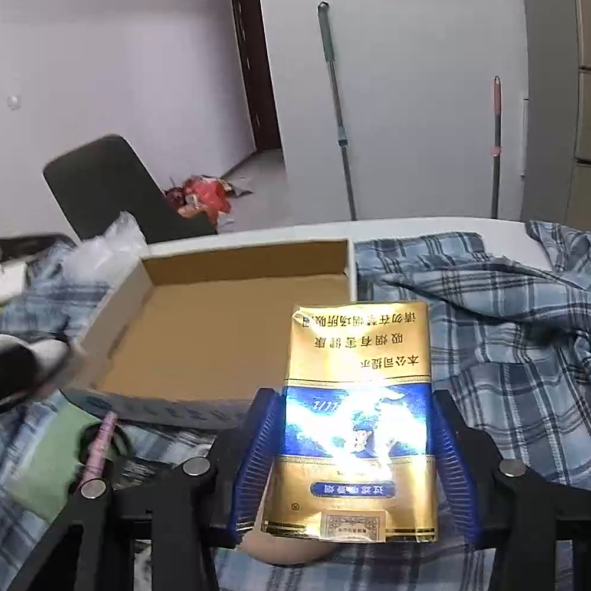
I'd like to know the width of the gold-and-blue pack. 0.046 metres
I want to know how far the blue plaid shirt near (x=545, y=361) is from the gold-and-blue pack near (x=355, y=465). 0.208 metres
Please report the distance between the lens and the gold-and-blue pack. 0.103 metres
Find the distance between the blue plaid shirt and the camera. 0.247 metres
